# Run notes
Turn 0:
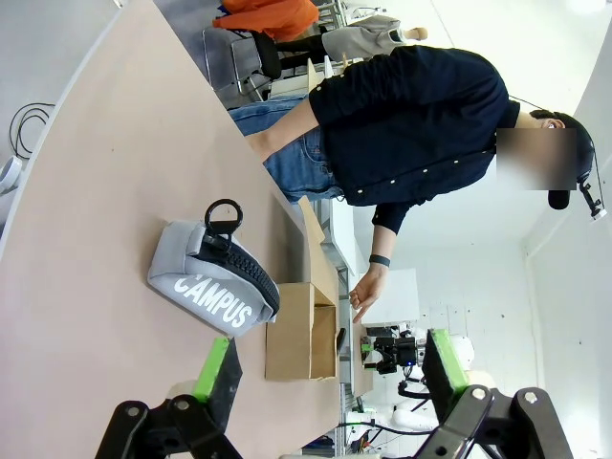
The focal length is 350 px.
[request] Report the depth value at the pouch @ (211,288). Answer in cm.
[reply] 40.3 cm.
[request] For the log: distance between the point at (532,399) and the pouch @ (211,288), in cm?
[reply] 37.0 cm.
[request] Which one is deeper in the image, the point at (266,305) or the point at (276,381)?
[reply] The point at (276,381).
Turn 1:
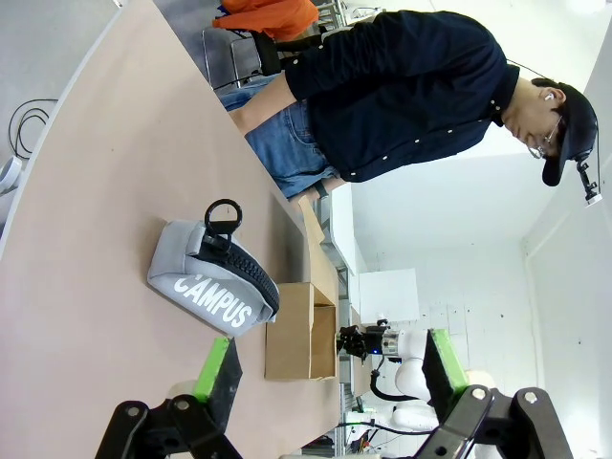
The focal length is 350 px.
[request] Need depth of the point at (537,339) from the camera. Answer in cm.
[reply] 283.9 cm.
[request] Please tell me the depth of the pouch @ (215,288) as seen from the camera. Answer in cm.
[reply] 41.0 cm.
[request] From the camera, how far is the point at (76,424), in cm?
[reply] 21.5 cm.
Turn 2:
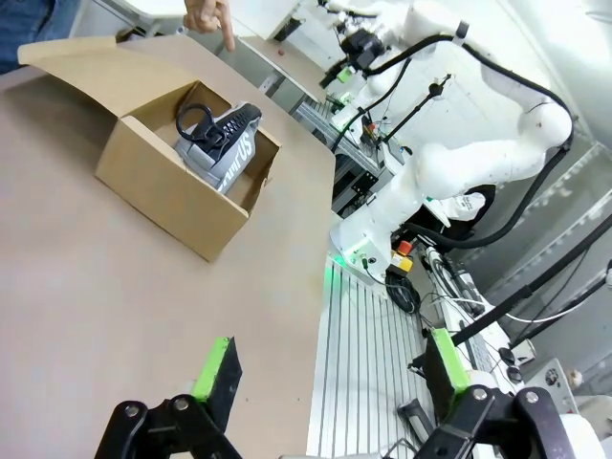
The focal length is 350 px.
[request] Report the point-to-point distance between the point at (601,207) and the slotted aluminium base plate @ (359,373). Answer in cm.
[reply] 302.2 cm.
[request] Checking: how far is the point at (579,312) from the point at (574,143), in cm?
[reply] 194.6 cm.
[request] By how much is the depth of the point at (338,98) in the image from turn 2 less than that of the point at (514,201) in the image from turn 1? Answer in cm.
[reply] 46.4 cm.
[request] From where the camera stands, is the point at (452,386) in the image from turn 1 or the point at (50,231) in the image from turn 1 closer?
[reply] The point at (452,386) in the image from turn 1.
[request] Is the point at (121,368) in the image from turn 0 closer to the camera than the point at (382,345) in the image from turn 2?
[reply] Yes.
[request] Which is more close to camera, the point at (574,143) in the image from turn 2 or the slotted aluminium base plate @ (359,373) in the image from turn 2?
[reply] The slotted aluminium base plate @ (359,373) in the image from turn 2.
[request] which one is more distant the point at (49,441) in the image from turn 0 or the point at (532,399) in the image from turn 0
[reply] The point at (49,441) in the image from turn 0.
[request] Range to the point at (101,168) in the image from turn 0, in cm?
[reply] 28.9 cm.
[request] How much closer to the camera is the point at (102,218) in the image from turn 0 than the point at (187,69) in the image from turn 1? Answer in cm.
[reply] 15.3 cm.
